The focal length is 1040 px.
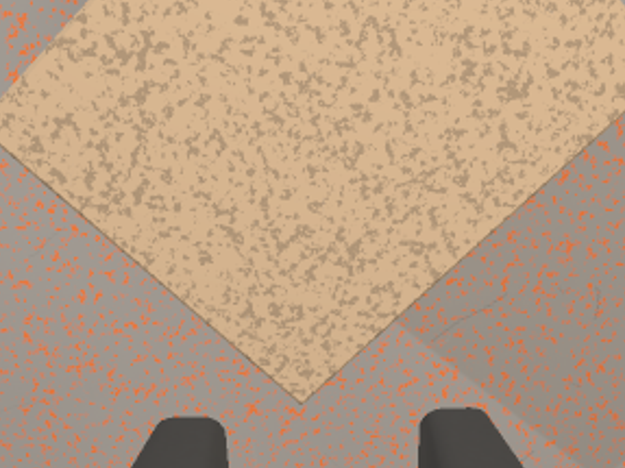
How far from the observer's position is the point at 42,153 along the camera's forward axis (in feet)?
0.593

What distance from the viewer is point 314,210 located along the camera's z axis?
186 mm

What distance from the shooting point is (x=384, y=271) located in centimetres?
19.1

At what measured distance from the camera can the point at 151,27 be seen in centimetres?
17.5

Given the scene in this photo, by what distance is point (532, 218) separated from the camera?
0.295 meters

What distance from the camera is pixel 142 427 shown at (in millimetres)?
311

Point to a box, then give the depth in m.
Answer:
[327,79], 0.179 m
